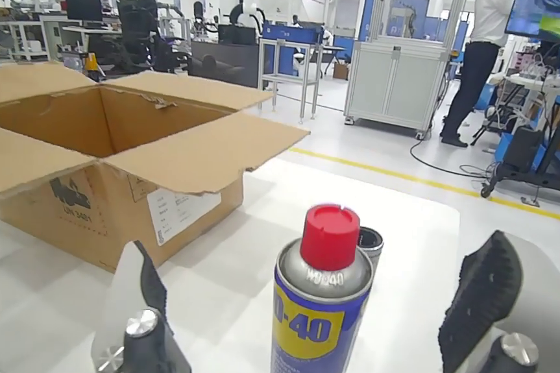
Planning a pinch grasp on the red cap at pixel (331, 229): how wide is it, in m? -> 0.031 metres
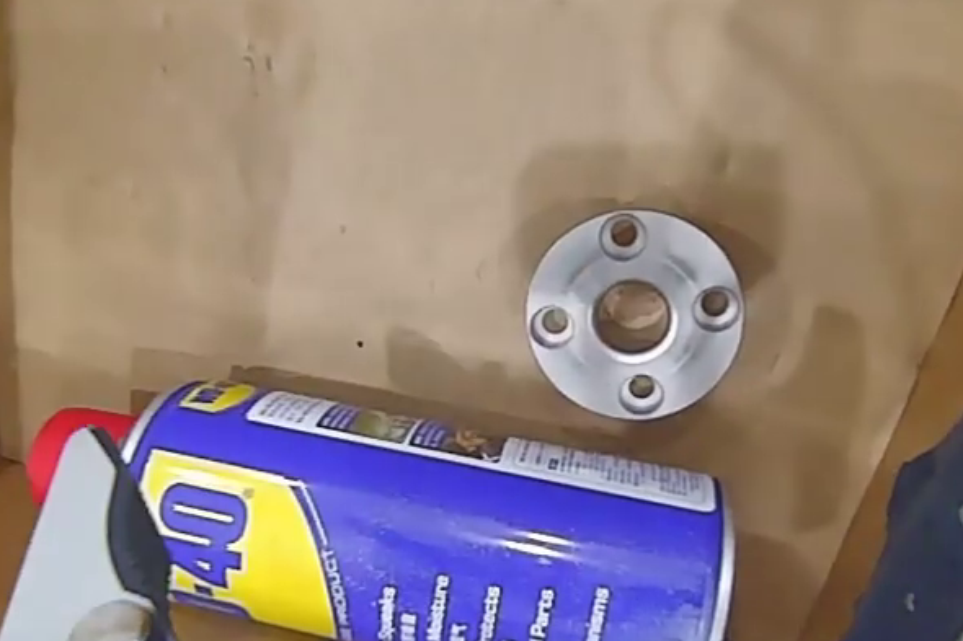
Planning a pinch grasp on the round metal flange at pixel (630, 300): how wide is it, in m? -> 0.057 metres
